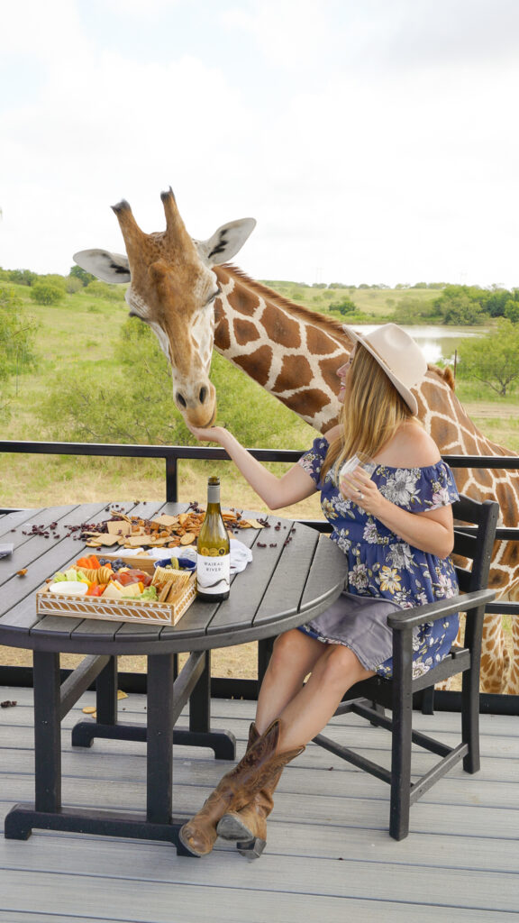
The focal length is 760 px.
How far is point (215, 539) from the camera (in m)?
1.54
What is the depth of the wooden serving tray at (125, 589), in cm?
143.5
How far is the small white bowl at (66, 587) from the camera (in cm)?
147.0
